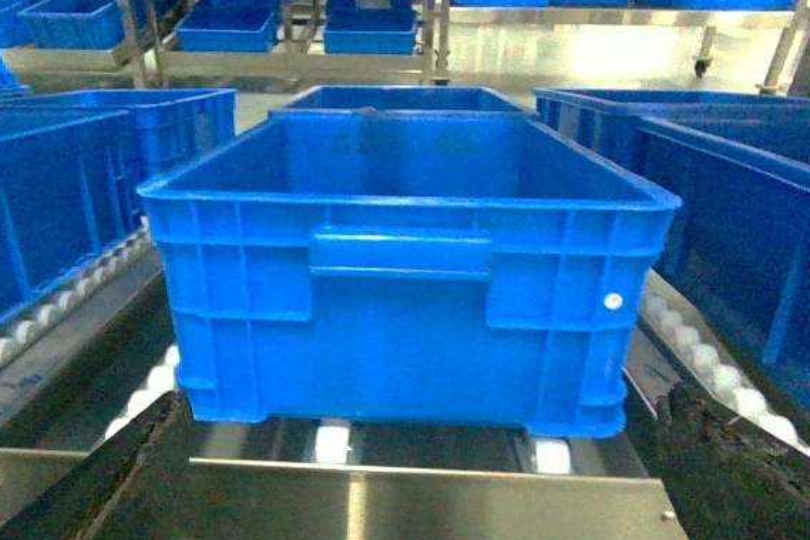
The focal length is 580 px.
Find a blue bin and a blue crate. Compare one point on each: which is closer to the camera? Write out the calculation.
Blue bin: pixel (600, 120), depth ≈ 78.7 cm
Blue crate: pixel (387, 267), depth ≈ 32.0 cm
Compare the depths: 32.0 < 78.7
Closer to the camera: blue crate
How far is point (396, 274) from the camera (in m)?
0.318
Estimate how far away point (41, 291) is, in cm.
57.4
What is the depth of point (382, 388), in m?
0.374
